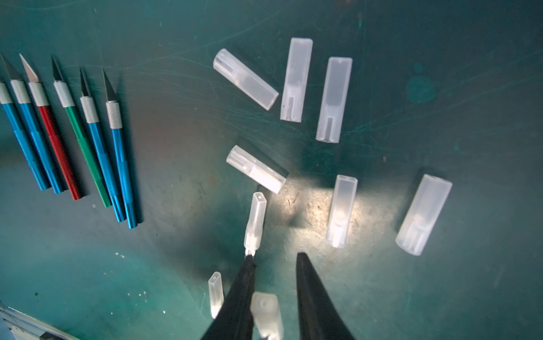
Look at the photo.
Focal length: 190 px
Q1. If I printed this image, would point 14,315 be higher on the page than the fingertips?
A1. No.

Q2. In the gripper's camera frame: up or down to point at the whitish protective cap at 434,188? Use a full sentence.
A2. In the gripper's camera frame, the direction toward the whitish protective cap at 434,188 is up.

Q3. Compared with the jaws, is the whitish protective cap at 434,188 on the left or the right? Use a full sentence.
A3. Aligning the TCP with the whitish protective cap at 434,188 requires a shift to the right.

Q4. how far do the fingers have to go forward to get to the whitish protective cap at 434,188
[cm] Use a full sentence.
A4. Depth-wise, along the approach, the whitish protective cap at 434,188 lies in front of the fingers by 2.1 centimeters.

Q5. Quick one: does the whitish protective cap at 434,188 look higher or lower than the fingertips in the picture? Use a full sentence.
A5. The whitish protective cap at 434,188 is higher in the picture.

